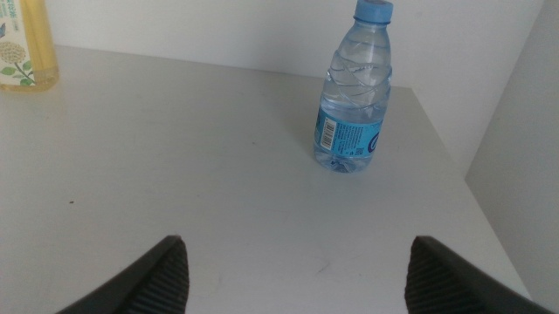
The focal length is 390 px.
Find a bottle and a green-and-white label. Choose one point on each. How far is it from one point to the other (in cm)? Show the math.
Bottle: at (355, 90), depth ≈ 36.6 cm
Green-and-white label: at (16, 69), depth ≈ 46.3 cm
Difference across the image ≈ 38.1 cm
Depth difference = 46.3 - 36.6 = 9.7 cm
Distance = √(difference across the image² + depth difference²) = √(38.1² + 9.7²) = 39.3 cm
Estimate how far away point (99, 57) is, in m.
0.602
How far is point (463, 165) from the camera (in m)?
0.702
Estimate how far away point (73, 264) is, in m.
0.286
